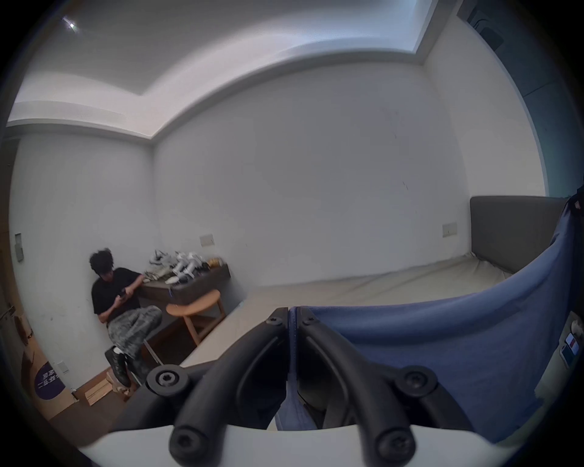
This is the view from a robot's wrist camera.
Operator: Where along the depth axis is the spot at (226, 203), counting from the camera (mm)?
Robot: 1442 millimetres
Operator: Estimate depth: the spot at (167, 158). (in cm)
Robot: 154.9 centimetres
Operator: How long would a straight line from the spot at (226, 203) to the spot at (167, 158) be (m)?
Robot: 1.063 metres
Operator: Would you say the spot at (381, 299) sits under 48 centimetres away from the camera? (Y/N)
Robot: N
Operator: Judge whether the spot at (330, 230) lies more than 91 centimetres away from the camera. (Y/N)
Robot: Y
